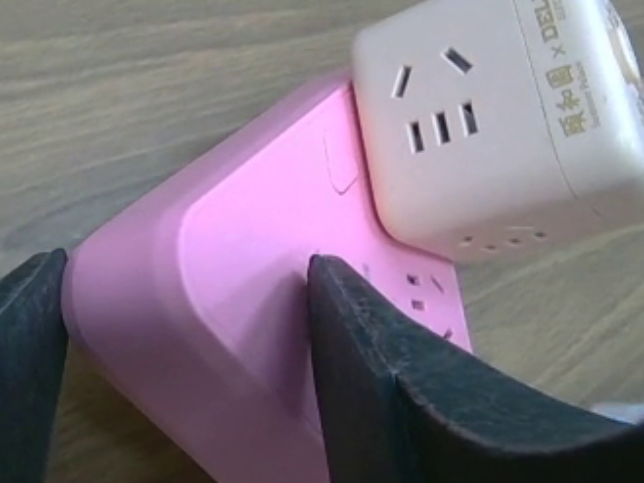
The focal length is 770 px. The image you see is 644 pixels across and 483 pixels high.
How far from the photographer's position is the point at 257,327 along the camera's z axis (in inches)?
5.42

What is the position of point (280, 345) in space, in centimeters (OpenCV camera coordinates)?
(-0.8, 1.9, 14.3)

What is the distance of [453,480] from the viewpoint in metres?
0.07

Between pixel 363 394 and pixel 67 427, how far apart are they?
10.1cm

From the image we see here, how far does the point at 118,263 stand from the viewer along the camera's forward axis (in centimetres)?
12.7

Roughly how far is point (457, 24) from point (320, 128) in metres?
0.04

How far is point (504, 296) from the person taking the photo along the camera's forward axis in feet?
0.87

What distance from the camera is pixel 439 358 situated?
96mm

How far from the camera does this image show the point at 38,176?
19.0cm

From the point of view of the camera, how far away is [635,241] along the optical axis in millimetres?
311

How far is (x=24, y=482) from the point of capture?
114mm

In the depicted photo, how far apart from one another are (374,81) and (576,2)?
0.05 meters

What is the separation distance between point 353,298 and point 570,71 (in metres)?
0.07

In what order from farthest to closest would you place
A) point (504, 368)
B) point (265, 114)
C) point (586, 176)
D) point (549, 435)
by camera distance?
point (504, 368) > point (265, 114) > point (586, 176) > point (549, 435)

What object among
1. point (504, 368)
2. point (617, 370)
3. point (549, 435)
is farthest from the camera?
point (617, 370)

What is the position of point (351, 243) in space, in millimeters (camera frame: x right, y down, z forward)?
(6, 0, 172)

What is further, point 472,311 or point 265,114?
point 472,311

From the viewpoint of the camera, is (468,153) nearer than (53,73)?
Yes

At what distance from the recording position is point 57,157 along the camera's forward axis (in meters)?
0.19

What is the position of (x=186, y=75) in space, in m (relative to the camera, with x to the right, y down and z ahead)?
(-0.040, -0.050, 0.224)

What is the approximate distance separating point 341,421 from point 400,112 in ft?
0.27

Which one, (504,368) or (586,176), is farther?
(504,368)
